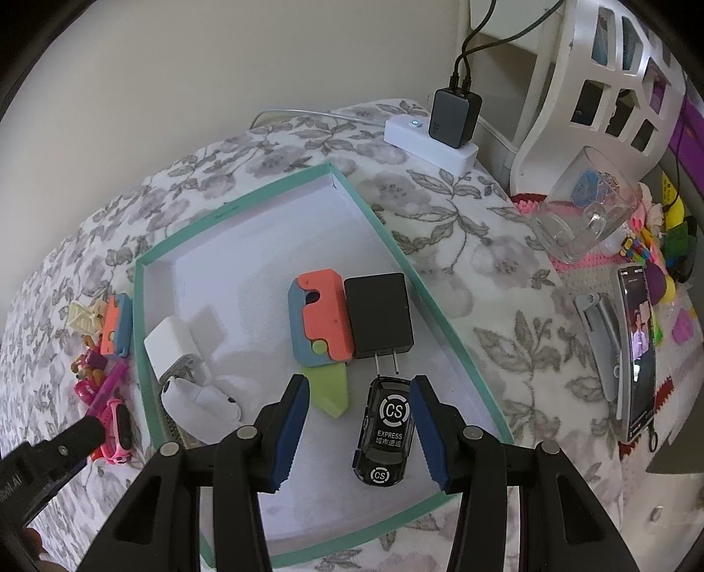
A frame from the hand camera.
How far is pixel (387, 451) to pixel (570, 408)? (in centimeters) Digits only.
16
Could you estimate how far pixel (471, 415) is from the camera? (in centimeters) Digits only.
17
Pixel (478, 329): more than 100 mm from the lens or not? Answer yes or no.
Yes.
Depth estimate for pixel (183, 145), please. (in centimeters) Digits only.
34
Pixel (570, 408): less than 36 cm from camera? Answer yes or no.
Yes.
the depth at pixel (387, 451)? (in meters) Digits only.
0.14
